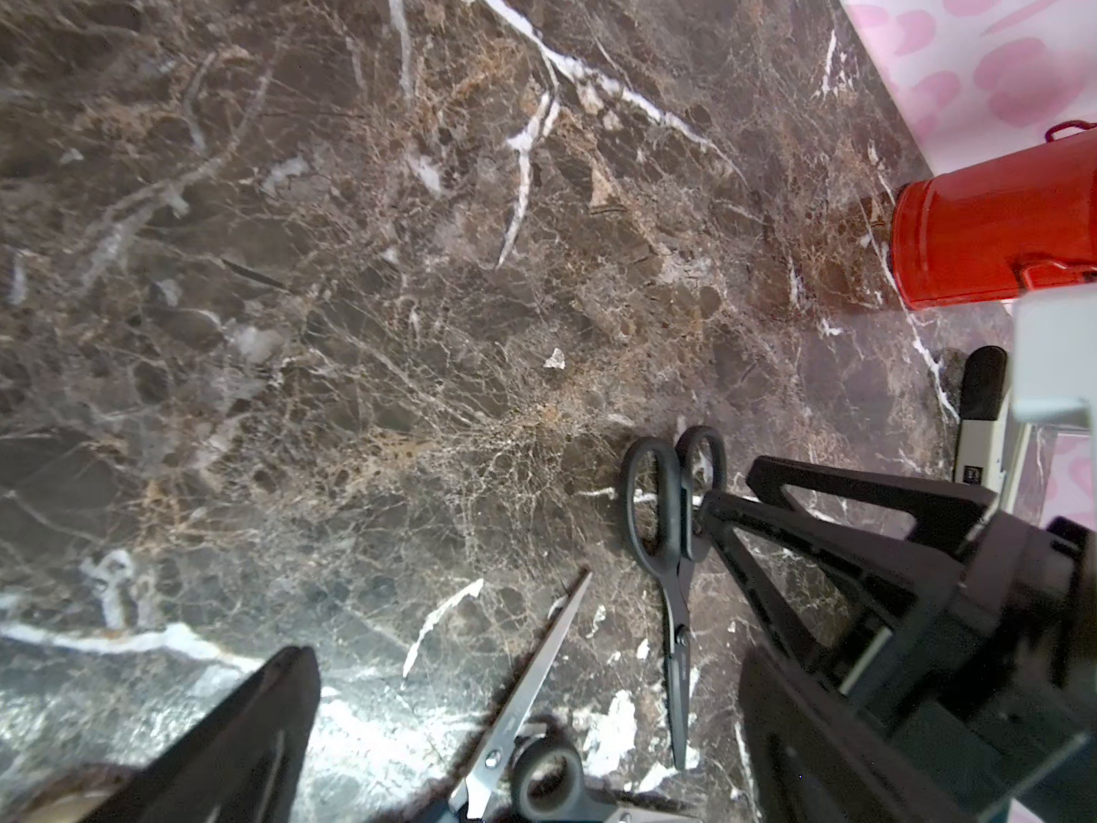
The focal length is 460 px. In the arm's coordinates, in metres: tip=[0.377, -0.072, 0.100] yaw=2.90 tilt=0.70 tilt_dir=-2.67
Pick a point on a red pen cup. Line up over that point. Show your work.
Red pen cup: at (1023, 221)
Going straight down, the gripper lands at: (399, 553)
Offset right in the picture: about 0.358 m
Offset up in the picture: about 0.152 m
Picture right, in the arm's axes = (cos(yaw), sin(yaw)) = (cos(2.90), sin(2.90)) = (-0.971, 0.239)
Picture up, in the arm's axes = (-sin(yaw), cos(yaw)) = (-0.239, -0.971)
Move = offset right * picture right + offset up * picture up = 0.358 * (-0.971, 0.239) + 0.152 * (-0.239, -0.971) = (-0.384, -0.062) m
Target = tip + move = (0.377, -0.072) + (-0.384, -0.062) = (-0.007, -0.134) m
Length of the move = sqrt((-0.384)^2 + (-0.062)^2) = 0.389 m
Lined up to begin with (within 0.02 m)? 0.389 >= 0.02, so no
